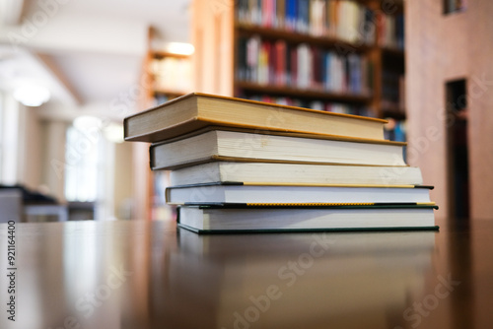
the book at (296, 194) depth estimate (cm) = 60.1
measured depth of the top book of the stack at (245, 118) (cm) = 59.0
depth at the stack of books at (278, 166) (cm) = 60.1
range to the bottom book of the stack at (306, 218) (cm) = 60.2
point (324, 137) distance from lens (cm) = 62.7
